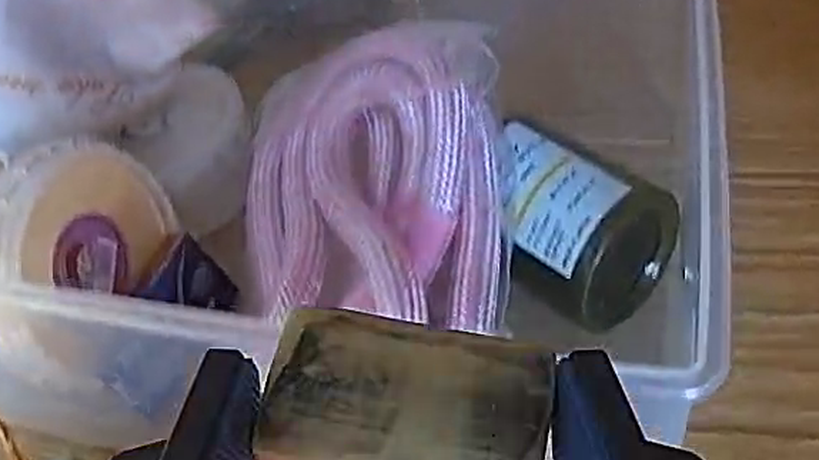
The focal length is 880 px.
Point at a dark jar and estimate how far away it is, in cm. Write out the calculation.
Location: (592, 226)
Edges: (536, 293), (602, 162)
Size in the image = √((602 − 536)² + (293 − 162)²) = 147 px
True size ≈ 3.7 cm
Distance from the camera = focal length × true size / size in the image = 880 × 3.7 / 147 = 22.1 cm
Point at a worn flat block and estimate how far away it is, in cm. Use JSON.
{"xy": [407, 412], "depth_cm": 11.6}
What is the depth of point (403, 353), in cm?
12.0
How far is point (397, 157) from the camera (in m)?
0.226
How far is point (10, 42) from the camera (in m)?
0.226
